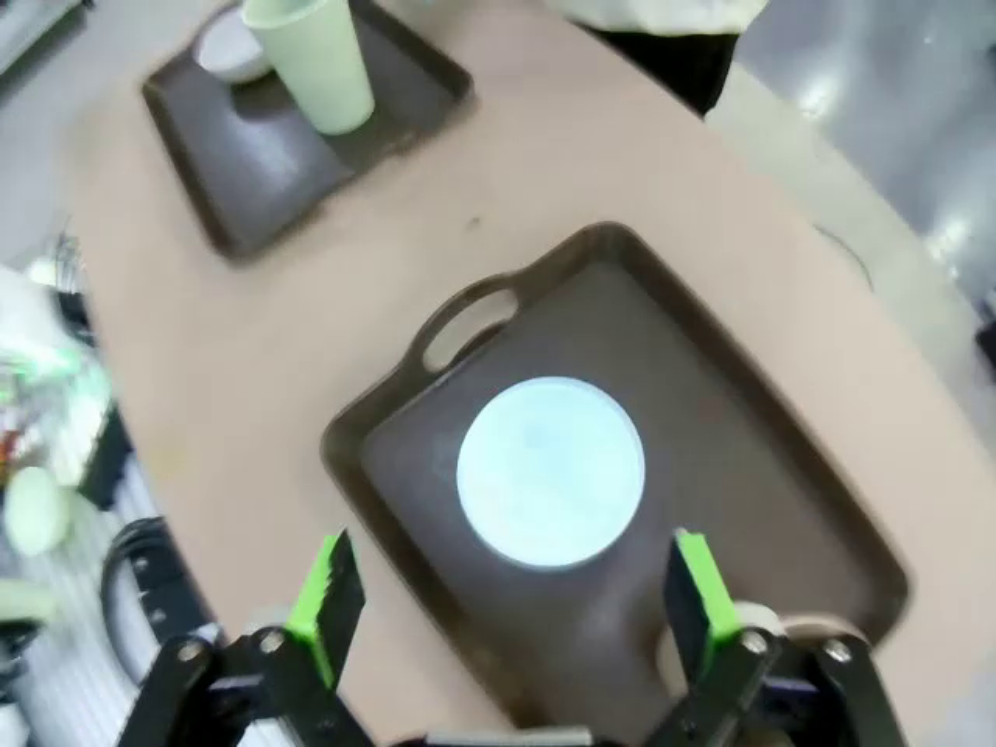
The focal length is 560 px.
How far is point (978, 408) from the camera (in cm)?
115.9
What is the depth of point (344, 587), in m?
0.12
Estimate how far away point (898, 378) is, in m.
0.39
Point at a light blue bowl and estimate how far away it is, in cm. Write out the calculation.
Pixel: (548, 472)
Edges: (550, 377), (550, 567)
Size in pixels = 567 − 377 = 190 px
Real size ≈ 11.8 cm
Depth = focal length × real size / size in pixels = 560 × 11.8 / 190 = 34.8 cm
